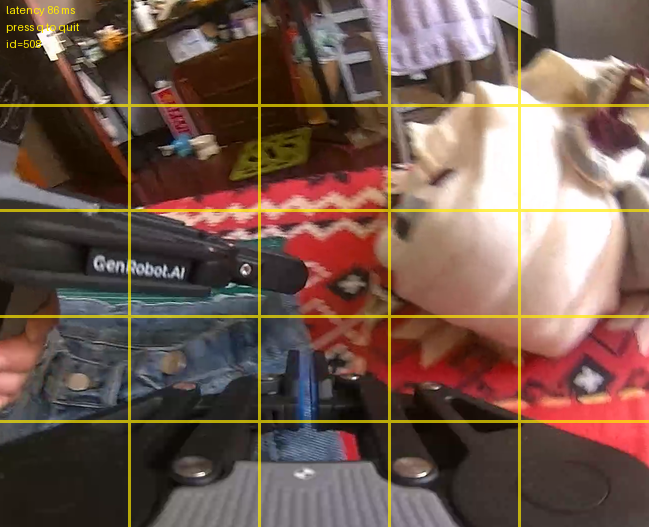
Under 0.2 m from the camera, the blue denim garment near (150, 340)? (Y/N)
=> N
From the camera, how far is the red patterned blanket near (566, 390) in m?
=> 0.152
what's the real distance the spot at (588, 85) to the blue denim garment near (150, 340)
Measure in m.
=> 0.316
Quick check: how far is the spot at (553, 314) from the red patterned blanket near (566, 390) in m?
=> 0.044
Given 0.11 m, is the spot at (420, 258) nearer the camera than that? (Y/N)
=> N
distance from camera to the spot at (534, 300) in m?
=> 0.149
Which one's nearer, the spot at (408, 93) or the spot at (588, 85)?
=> spot at (588, 85)
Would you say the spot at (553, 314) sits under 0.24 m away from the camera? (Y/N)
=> Y
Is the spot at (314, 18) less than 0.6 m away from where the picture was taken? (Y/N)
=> N
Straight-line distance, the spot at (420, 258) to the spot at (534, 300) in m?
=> 0.058
